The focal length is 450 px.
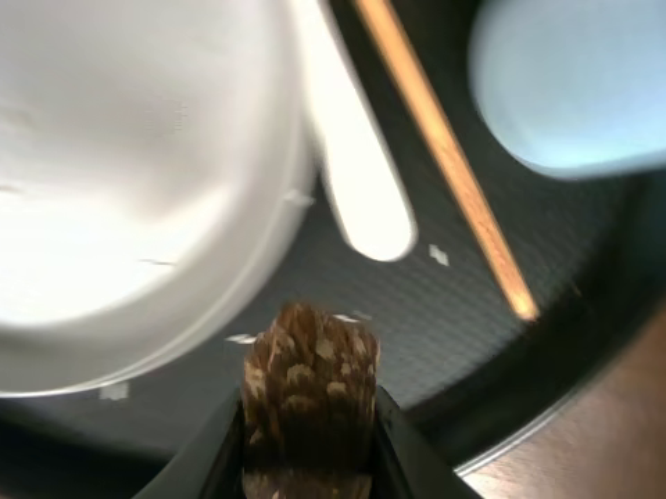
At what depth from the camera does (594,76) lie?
117 mm

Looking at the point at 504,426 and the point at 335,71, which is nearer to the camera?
the point at 335,71

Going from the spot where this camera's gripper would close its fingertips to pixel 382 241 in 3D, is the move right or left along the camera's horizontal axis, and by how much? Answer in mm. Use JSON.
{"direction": "right", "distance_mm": 23}

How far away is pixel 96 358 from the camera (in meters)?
0.157

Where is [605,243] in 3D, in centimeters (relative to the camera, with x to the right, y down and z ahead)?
(10.6, -0.2, 18.0)

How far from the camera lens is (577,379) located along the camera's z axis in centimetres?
17.3

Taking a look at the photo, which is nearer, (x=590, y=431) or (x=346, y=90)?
(x=346, y=90)

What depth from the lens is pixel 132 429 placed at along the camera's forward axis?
0.168 meters

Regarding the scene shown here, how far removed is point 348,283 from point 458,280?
0.139 ft

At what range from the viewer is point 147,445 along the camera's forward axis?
16.9cm

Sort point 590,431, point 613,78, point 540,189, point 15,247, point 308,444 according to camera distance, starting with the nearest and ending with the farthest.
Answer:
1. point 308,444
2. point 613,78
3. point 15,247
4. point 540,189
5. point 590,431

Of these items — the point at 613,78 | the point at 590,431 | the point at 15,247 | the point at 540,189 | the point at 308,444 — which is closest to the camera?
the point at 308,444

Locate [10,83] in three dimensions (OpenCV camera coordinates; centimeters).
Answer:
(-10.7, -5.5, 14.4)

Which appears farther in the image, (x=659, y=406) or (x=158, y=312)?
(x=659, y=406)

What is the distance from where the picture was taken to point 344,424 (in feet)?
0.262

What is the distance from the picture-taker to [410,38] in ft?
0.523

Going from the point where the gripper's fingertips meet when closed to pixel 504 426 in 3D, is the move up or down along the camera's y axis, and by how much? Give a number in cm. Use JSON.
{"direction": "down", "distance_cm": 3.4}

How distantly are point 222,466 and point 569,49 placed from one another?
0.128m

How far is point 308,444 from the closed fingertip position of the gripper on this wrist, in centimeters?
1.6

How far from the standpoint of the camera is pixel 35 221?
0.497 feet

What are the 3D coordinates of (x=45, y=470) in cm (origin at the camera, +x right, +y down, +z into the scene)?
(-10.9, 8.4, 16.4)

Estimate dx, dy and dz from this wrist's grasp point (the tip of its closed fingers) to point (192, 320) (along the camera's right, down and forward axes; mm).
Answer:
(-45, -8, 64)

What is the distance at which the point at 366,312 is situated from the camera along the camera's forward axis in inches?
6.78

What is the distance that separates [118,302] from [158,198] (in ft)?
0.134

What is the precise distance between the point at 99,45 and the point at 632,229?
0.205 meters

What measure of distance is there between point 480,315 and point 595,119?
81mm

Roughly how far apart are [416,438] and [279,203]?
0.349ft
